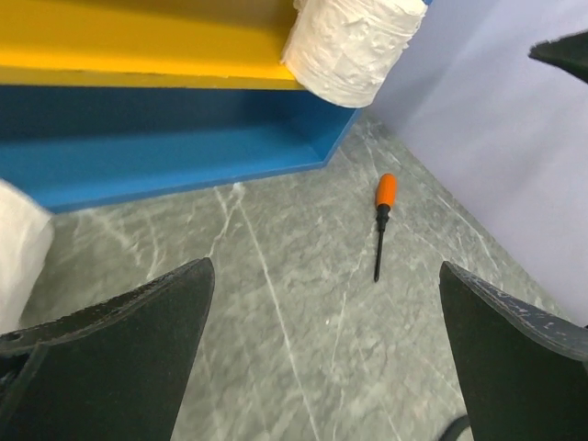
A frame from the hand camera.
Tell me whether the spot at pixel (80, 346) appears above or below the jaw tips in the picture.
below

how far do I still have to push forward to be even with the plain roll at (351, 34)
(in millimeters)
253 millimeters

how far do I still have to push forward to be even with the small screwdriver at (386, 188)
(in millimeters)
313 millimeters

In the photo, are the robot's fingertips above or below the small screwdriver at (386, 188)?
below

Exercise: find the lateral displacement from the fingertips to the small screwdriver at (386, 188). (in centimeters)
right 6.7 centimeters

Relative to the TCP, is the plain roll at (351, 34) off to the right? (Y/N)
Y

